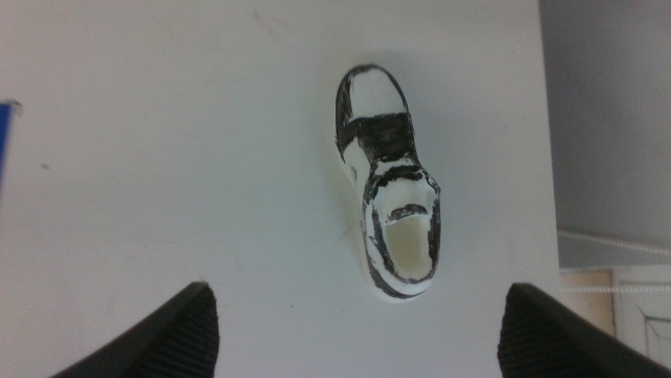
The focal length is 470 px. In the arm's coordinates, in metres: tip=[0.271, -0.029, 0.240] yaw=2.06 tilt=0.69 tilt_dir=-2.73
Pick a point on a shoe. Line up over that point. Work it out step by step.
Shoe: pixel (388, 183)
Where the gripper would land: (323, 345)
Error right in the picture ≈ 0.034 m
Error up in the picture ≈ 0.089 m
Picture right, in the arm's axes = (cos(yaw), sin(yaw)) = (cos(2.06), sin(2.06)) = (-0.470, 0.883)
Picture up, in the arm's axes = (-sin(yaw), cos(yaw)) = (-0.883, -0.470)
Move = error right × picture right + error up × picture up = 0.034 × (-0.470, 0.883) + 0.089 × (-0.883, -0.470) = (-0.095, -0.012) m
Goal = tip + move = (0.271, -0.029) + (-0.095, -0.012) = (0.176, -0.041) m
Distance to move = √((-0.095)² + (-0.012)²) = 0.096 m
Already lined up (within 0.02 m)? 0.096 ≥ 0.02, so no
